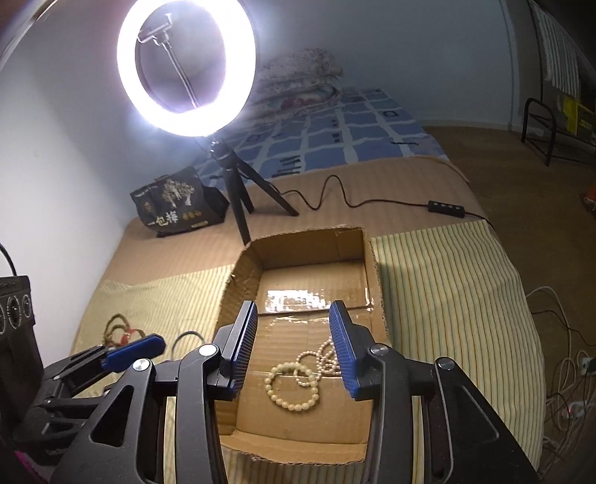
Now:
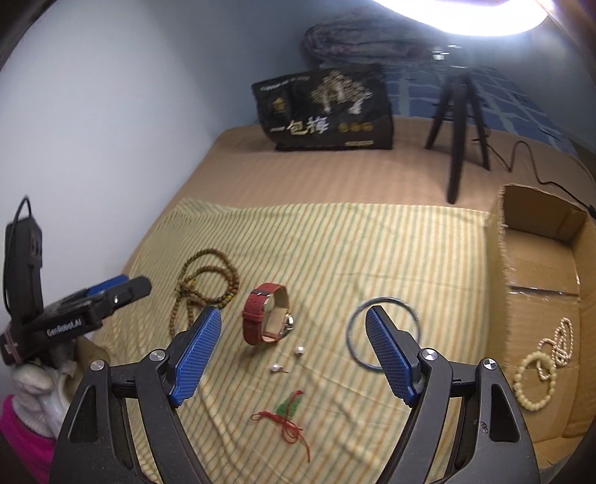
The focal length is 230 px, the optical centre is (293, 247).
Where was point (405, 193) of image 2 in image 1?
[216, 258]
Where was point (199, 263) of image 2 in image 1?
[113, 323]
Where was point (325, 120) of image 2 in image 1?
[175, 213]
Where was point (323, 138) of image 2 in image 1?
[178, 225]
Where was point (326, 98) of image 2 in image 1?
[170, 197]
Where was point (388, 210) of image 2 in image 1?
[201, 275]
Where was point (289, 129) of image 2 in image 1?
[157, 222]
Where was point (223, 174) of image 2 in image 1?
[127, 259]
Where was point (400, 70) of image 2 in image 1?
[274, 125]
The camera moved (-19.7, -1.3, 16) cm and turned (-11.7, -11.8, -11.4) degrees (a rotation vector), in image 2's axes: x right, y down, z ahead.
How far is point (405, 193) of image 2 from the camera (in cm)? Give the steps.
Match in image 1: (216, 258)
Lens distortion: too large to triangulate
Depth by eye ~ 27.2 cm
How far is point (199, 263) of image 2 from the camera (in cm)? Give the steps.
Match in image 1: (113, 323)
Lens distortion: too large to triangulate
Depth by eye ~ 31.3 cm
